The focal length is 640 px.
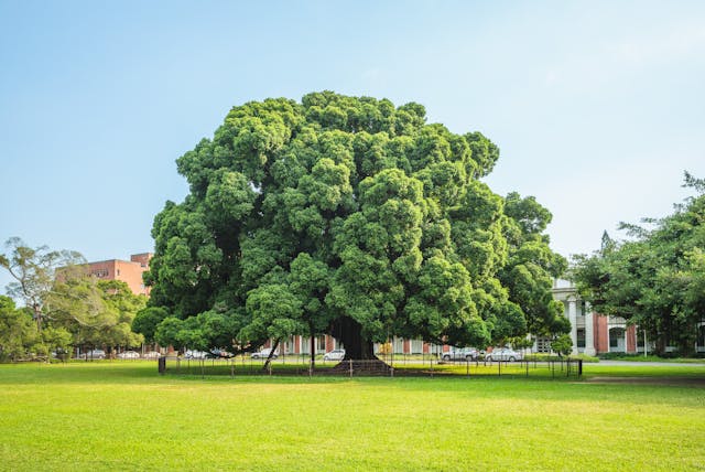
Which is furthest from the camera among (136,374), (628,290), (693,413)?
(136,374)

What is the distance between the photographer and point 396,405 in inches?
714

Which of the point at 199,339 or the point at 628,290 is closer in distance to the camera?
the point at 628,290

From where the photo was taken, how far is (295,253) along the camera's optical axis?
33.3 meters

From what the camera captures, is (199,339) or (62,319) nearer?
(199,339)

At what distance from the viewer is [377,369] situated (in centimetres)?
3219

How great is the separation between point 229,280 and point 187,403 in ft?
50.9

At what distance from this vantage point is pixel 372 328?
28.1 metres

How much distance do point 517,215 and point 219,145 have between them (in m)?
17.9

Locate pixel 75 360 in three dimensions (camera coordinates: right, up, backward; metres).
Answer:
(-28.14, -12.59, -65.44)

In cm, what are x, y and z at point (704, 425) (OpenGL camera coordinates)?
(763, -409, -1396)

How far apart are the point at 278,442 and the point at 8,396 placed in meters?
14.3

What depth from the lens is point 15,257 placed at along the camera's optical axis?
5569 centimetres

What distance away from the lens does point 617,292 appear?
25.1m

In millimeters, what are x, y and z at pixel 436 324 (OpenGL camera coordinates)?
(3662, -3853, -28000)

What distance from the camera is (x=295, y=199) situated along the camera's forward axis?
3048cm

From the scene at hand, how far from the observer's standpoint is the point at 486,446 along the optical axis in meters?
11.7

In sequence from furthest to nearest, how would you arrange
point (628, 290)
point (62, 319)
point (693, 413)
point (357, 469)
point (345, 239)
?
point (62, 319) > point (345, 239) > point (628, 290) > point (693, 413) > point (357, 469)

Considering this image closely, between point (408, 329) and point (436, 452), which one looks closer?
point (436, 452)

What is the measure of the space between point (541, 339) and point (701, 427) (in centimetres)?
5978

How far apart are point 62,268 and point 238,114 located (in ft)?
106

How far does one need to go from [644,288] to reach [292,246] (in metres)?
16.5

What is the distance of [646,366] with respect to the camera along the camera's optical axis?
4538 centimetres
